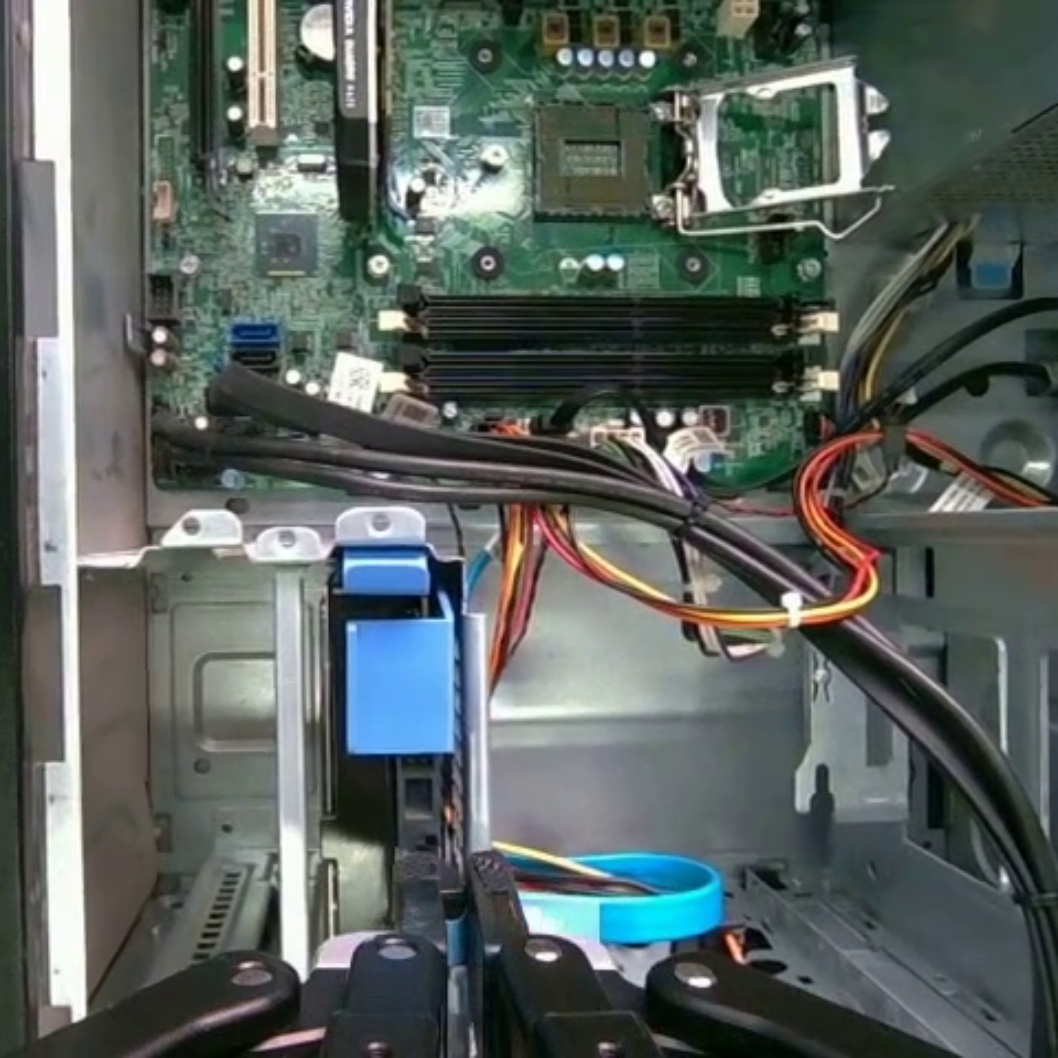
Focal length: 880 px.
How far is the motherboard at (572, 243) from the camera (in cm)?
31.7
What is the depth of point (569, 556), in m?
0.249
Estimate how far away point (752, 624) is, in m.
0.231
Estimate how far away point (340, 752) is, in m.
0.173
